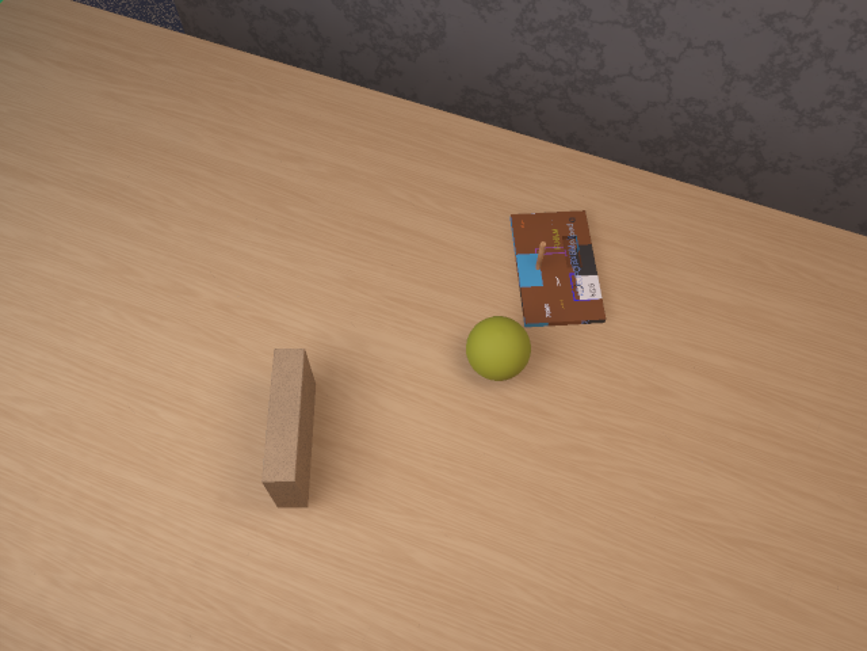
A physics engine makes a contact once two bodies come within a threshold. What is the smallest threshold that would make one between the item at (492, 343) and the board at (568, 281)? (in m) 0.03
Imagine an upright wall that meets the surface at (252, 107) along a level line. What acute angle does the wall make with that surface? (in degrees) 90
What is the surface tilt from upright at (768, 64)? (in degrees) 0
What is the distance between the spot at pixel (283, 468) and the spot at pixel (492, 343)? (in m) 0.25
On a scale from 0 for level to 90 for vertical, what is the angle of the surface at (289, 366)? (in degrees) 0
